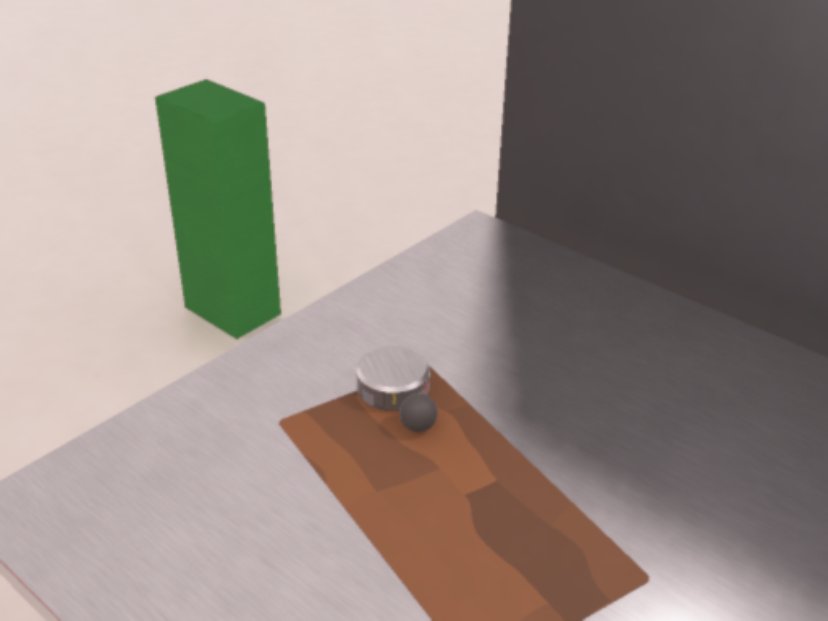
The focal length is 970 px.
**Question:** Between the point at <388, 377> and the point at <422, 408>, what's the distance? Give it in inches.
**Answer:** 2.7 in.

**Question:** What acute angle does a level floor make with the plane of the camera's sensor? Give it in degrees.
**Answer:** 55°.

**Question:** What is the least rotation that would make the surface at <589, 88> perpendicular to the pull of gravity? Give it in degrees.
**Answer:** 90°.

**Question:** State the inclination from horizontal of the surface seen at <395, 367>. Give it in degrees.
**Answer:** 0°.

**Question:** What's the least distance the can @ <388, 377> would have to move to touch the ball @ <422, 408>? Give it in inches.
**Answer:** 0.3 in.

